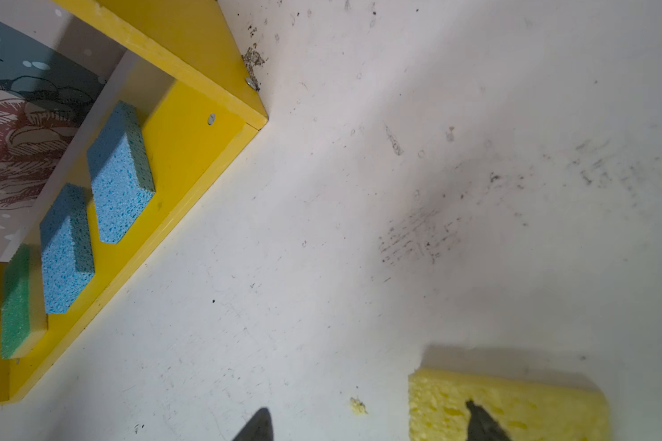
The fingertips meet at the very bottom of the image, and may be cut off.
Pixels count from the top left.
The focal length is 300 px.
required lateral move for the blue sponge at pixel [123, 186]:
left
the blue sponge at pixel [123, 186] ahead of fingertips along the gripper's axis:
21.6 cm
